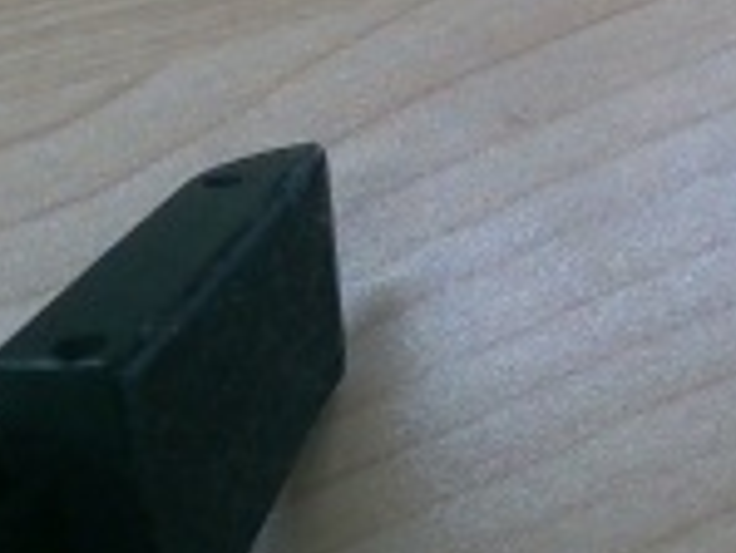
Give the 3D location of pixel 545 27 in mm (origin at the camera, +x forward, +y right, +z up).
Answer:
(150, 25, 36)

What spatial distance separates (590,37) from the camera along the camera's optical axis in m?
0.148

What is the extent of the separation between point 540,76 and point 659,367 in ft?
0.148

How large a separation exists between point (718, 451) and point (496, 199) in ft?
0.140

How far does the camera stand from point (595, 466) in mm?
126

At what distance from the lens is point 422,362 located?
0.437 ft

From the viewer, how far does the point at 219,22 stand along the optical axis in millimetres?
160

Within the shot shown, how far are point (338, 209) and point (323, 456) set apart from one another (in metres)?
0.034

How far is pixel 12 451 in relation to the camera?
7.2 cm

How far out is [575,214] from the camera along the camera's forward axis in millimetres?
138

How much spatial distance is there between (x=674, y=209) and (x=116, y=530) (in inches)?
3.39

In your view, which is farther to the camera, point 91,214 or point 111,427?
point 91,214

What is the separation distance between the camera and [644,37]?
147 millimetres

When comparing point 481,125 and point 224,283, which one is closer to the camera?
point 224,283

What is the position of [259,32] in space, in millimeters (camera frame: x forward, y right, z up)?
(158, -15, 35)

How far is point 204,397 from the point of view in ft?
0.253

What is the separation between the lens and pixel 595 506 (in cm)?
12.5

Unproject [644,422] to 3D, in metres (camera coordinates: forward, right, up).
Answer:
(0.126, 0.033, -0.018)

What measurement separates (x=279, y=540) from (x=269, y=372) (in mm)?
34

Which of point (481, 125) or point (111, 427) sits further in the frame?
point (481, 125)
